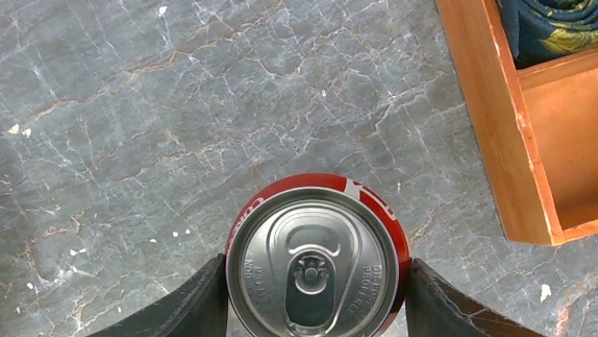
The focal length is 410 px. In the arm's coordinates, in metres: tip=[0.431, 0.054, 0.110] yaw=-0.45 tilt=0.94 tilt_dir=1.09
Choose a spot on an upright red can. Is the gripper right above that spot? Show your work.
Upright red can: at (313, 278)
Where the gripper would land: (320, 272)
Gap right in the picture ≈ -0.002 m
Gap up in the picture ≈ 0.000 m
Picture right, in the arm's axes = (cos(yaw), sin(yaw)) = (cos(-0.45), sin(-0.45)) = (0.900, -0.435)
Picture up, in the arm's axes = (-sin(yaw), cos(yaw)) = (0.435, 0.900)
Move = gap right * picture right + gap up * picture up = -0.002 * (0.900, -0.435) + 0.000 * (0.435, 0.900) = (-0.002, 0.001) m
Target = tip + move = (0.431, 0.054) + (-0.002, 0.001) = (0.429, 0.055) m
Length of the move = sqrt((-0.002)^2 + 0.001^2) = 0.002 m
Lined up (within 0.02 m)? 0.002 < 0.02, so yes
